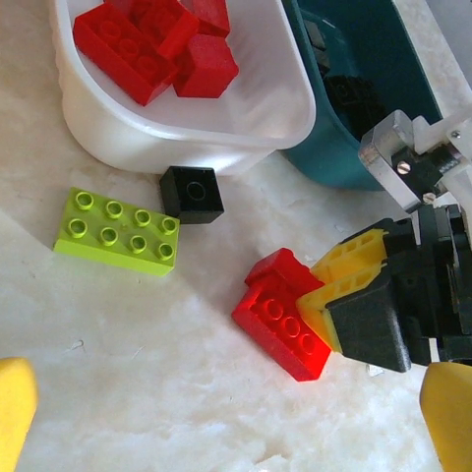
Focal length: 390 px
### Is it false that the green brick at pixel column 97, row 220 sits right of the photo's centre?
Yes

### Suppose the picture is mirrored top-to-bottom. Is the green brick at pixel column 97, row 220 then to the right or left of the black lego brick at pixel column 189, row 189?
Left

